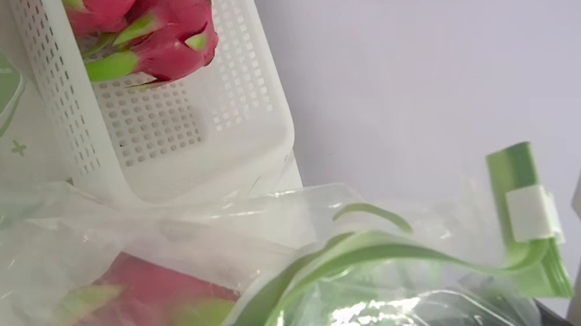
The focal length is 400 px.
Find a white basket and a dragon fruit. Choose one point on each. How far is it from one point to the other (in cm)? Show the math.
White basket: at (190, 140), depth ≈ 47.5 cm
Dragon fruit: at (170, 40), depth ≈ 36.9 cm
Offset across the image ≈ 8.7 cm
Depth offset = 47.5 − 36.9 = 10.6 cm
Total distance = √(offset across the image² + depth offset²) = √(8.7² + 10.6²) = 13.7 cm
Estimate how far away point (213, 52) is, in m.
0.423
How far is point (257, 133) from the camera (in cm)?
47.7
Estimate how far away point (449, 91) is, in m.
0.600
